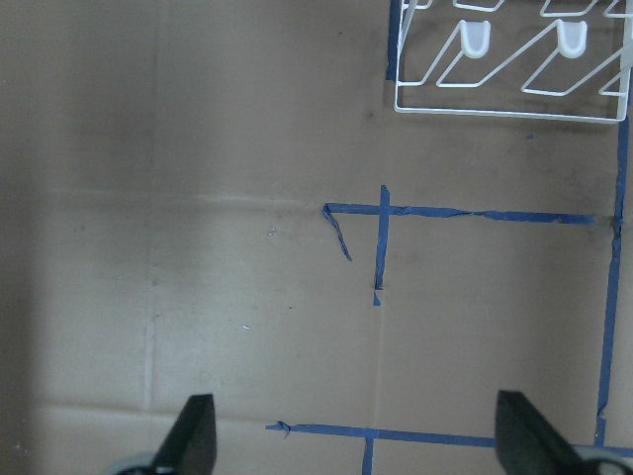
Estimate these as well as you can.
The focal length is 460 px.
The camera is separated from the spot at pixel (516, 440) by 5.1 inches.
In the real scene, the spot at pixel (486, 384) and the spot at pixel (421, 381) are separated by 2.6 inches, point to point.
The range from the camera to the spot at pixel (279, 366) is 19.7 inches.
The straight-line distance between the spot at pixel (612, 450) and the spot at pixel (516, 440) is 18.2 inches.
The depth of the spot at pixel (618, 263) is 18.6 inches.
